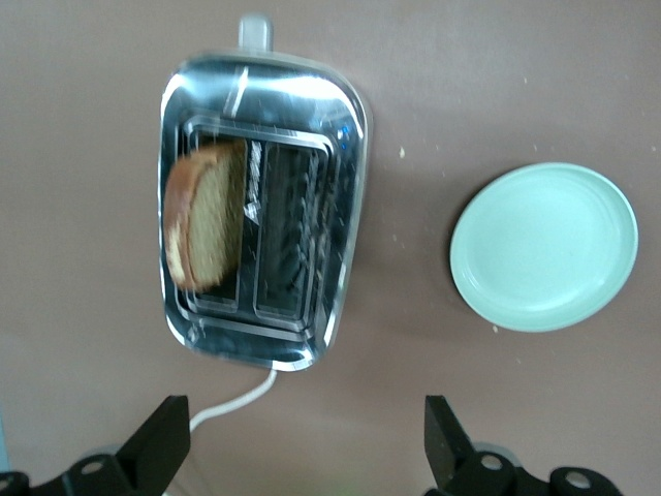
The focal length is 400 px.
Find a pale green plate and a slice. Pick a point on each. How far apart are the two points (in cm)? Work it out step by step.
Pale green plate: pixel (544, 247), depth: about 46.4 cm
Slice: pixel (202, 209), depth: about 28.0 cm
Offset across the image: about 33.9 cm
Depth offset = 46.4 - 28.0 = 18.4 cm
Straight-line distance = sqrt(offset across the image^2 + depth offset^2) = sqrt(33.9^2 + 18.4^2) = 38.6 cm
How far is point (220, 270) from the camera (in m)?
0.326
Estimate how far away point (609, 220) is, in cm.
43.8
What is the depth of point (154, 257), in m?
0.533
